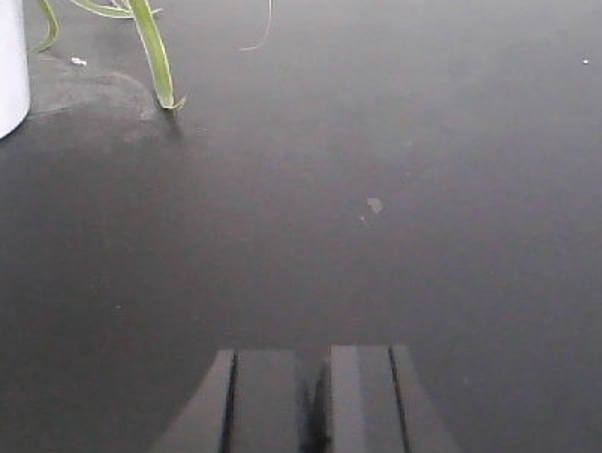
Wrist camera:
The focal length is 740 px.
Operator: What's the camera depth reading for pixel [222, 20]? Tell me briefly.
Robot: Close to 65.3 cm.
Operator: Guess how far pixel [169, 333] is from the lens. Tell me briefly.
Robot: Looks like 32.9 cm.
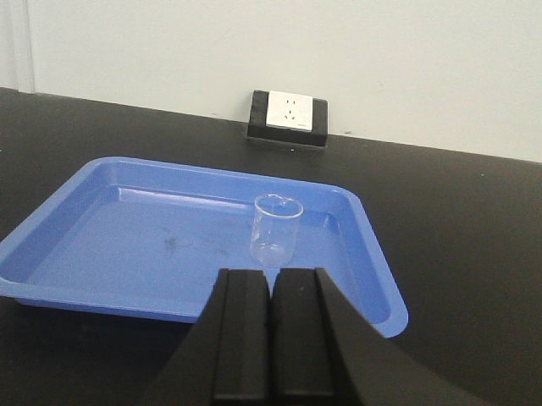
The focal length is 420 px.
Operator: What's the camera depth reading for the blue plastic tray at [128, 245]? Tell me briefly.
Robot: Close to 41.2 cm.
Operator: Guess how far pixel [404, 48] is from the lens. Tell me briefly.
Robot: Looks like 79.0 cm.
